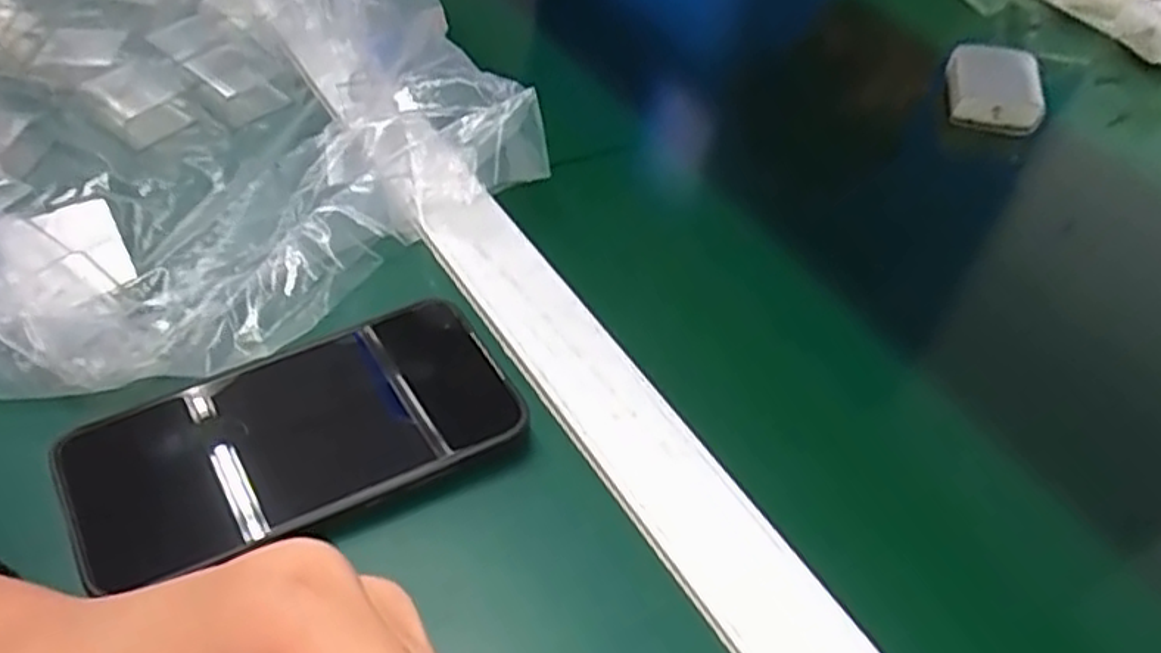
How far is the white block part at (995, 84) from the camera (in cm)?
47.7
